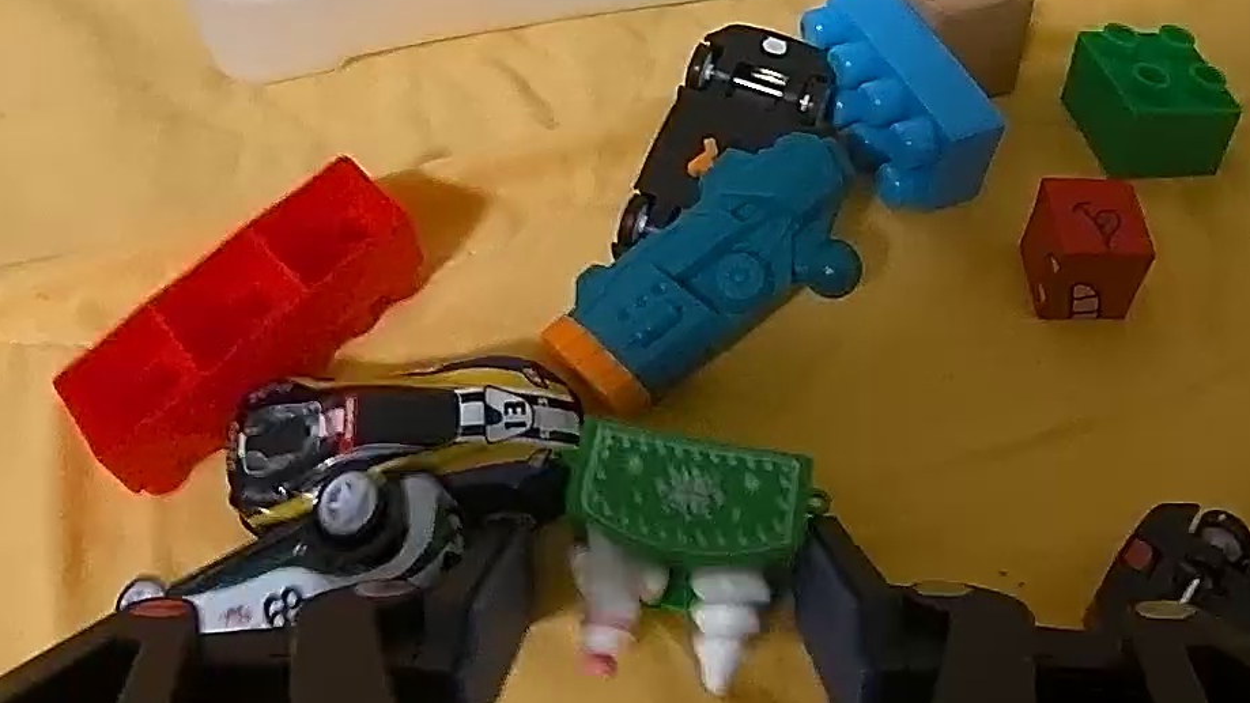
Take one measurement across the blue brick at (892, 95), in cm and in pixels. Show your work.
Physical size ≈ 5.4 cm
Opposite edges: (823, 6), (972, 198)
Apparent size = √((972 − 823)² + (198 − 6)²) = 243 px
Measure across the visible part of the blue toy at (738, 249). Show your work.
Physical size ≈ 5.9 cm
Opposite edges: (583, 336), (854, 186)
Apparent size = √((854 − 583)² + (336 − 186)²) = 310 px
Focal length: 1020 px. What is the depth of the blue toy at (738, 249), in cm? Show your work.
Depth = focal length × physical size ÷ apparent size = 1020 × 5.9 ÷ 310 = 19.4 cm
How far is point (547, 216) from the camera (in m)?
0.21
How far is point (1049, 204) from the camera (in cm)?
18.9
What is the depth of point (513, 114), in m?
0.23
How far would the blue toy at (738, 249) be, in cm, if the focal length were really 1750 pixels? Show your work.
Depth = focal length × physical size ÷ apparent size = 1750 × 5.9 ÷ 310 = 33.3 cm
